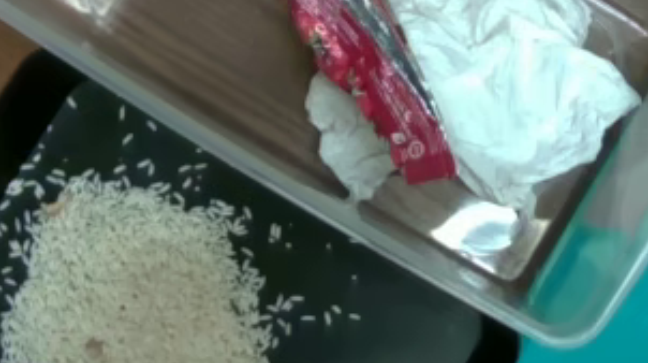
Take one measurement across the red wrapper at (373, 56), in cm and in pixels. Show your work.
Physical span ~ 3.9 cm
Opposite edges: (329, 76), (404, 43)
Span in the image = sqrt((404 - 329)**2 + (76 - 43)**2) = 82 px
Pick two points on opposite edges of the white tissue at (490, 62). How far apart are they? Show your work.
Physical span ~ 8.9 cm
Opposite edges: (430, 87), (589, 22)
Span in the image = sqrt((589 - 430)**2 + (87 - 22)**2) = 172 px
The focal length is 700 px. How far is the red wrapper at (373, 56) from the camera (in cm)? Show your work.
Depth = focal length * physical span / span in the image = 700 * 3.9 / 82 = 33.3 cm
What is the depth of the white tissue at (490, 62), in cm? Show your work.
Depth = focal length * physical span / span in the image = 700 * 8.9 / 172 = 36.2 cm
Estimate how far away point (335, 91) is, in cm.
35.2
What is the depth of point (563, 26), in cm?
34.8
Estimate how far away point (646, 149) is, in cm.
32.4
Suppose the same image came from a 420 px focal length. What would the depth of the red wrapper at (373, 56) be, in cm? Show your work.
Depth = focal length * physical span / span in the image = 420 * 3.9 / 82 = 20.0 cm
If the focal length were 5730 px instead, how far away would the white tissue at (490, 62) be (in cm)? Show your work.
Depth = focal length * physical span / span in the image = 5730 * 8.9 / 172 = 296.5 cm
